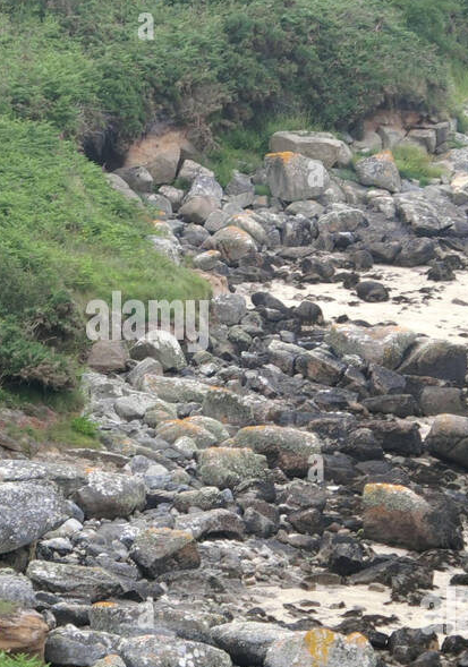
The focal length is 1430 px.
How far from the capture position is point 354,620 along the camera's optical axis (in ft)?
44.6

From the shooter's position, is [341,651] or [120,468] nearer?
[341,651]

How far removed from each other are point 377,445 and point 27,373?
4478 millimetres

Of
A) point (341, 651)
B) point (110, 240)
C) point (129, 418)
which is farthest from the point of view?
point (110, 240)

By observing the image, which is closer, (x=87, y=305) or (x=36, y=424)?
(x=36, y=424)

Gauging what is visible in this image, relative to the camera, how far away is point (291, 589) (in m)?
14.3

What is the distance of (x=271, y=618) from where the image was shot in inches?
529

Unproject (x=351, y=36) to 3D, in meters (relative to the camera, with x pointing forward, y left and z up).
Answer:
(34.39, -2.78, 7.03)

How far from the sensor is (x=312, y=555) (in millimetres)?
15189

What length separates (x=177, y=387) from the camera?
19086 mm

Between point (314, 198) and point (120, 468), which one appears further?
point (314, 198)

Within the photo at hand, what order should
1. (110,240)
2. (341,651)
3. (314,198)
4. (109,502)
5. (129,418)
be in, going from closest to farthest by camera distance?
(341,651)
(109,502)
(129,418)
(110,240)
(314,198)

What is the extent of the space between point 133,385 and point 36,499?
17.7ft

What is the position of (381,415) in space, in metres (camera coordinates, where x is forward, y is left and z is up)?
(19.49, -1.99, -1.11)

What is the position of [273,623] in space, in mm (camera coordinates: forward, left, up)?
(13264, -368, -2693)

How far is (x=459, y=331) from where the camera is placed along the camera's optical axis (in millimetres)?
23638

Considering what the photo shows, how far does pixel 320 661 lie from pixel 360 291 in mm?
13855

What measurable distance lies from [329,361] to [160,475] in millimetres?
5447

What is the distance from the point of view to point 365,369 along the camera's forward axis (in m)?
21.0

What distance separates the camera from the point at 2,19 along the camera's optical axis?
99.5 feet

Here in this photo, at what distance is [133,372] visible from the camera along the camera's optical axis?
768 inches

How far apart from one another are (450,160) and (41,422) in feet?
62.0

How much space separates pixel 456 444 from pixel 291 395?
2915mm
